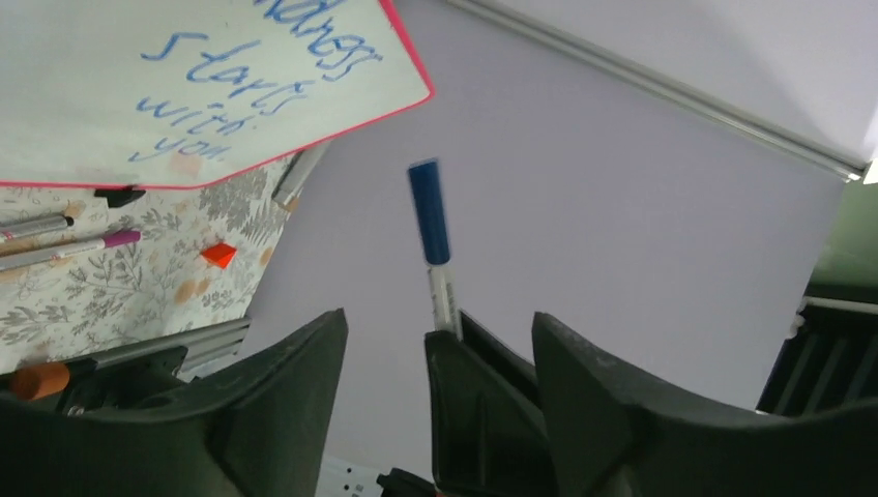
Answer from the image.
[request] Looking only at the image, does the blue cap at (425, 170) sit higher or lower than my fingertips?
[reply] higher
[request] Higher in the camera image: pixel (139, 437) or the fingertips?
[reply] the fingertips
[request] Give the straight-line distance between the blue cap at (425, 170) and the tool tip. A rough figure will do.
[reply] 5cm
